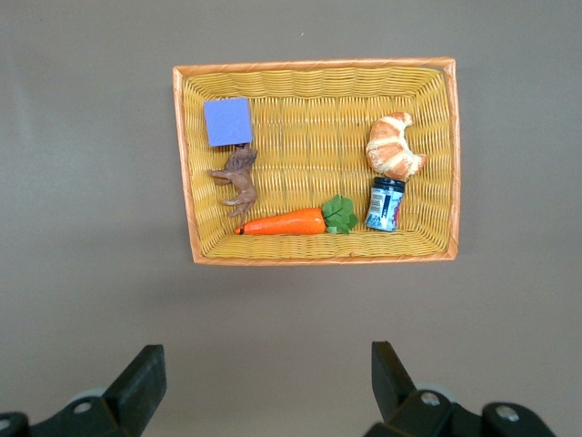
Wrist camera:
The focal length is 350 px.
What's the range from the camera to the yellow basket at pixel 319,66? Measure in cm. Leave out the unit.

47.5

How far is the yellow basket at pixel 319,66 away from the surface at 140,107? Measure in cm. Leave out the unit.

29.1

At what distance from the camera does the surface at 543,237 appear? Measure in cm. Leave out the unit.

56.9

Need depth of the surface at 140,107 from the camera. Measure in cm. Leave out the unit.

55.5

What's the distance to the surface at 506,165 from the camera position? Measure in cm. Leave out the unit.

55.5

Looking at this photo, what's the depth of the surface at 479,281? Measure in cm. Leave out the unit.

58.0

